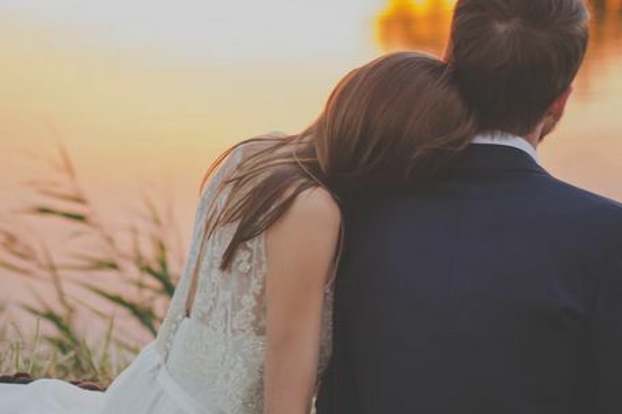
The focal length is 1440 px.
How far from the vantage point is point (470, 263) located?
7.97 ft

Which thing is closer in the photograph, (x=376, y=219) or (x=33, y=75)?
(x=376, y=219)

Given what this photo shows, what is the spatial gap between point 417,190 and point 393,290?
18 centimetres

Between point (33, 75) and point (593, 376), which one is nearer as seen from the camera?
point (593, 376)

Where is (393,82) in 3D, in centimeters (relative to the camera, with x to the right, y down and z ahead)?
(14, -21, 248)

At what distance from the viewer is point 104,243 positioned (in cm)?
599

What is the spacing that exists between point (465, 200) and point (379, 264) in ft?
0.60

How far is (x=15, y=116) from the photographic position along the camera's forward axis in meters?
8.01

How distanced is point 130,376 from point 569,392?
2.98 feet

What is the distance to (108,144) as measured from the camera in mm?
7547

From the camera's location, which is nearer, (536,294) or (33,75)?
(536,294)

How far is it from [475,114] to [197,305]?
25.0 inches

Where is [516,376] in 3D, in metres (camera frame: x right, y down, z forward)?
(0.34, 0.28, 2.44)

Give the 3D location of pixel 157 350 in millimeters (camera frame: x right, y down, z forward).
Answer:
(-305, 287, 2866)

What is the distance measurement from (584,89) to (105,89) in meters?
2.82

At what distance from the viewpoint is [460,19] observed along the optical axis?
2.50m

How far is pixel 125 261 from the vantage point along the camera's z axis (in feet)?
19.3

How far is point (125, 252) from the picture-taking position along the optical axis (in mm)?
5977

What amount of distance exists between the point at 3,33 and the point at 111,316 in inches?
204

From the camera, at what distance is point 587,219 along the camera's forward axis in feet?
7.78

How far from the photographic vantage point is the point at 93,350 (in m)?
4.96
